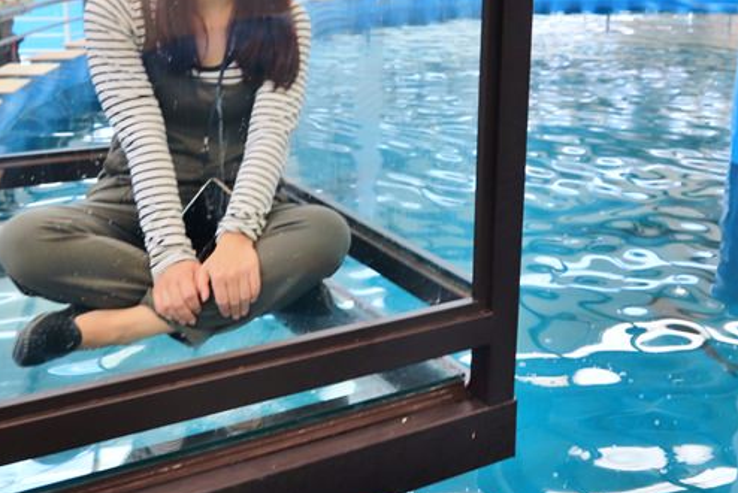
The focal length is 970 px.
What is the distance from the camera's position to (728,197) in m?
3.84

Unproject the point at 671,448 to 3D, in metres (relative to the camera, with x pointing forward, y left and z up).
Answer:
(2.00, -0.63, -0.42)

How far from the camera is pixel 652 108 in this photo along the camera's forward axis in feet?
18.6

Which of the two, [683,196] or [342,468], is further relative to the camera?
[683,196]

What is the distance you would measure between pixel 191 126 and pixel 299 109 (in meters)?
0.17

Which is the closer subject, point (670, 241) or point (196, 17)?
point (196, 17)

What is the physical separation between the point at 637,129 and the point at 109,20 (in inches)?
161

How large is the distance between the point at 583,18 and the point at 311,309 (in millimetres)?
10321

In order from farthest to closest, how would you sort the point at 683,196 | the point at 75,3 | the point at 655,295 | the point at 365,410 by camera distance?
the point at 683,196 > the point at 655,295 > the point at 365,410 > the point at 75,3

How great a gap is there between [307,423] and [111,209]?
46 cm

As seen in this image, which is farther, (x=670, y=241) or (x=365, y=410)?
(x=670, y=241)

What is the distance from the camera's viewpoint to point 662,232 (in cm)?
340

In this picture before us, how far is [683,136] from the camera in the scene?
4928 millimetres

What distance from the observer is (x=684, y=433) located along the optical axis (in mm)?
2060

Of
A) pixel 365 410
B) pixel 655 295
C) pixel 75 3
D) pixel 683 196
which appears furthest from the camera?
pixel 683 196

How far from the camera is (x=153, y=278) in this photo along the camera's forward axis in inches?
60.6

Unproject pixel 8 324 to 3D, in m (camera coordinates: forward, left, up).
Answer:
(1.47, 0.51, -0.11)

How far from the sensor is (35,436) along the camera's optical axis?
4.31 ft

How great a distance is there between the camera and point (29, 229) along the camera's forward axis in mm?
1530

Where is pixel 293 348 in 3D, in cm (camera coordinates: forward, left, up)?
(149, 11, -15)

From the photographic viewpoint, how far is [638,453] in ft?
6.55

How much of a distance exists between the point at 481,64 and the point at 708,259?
1.91 meters

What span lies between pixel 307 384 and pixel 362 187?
1.52 feet
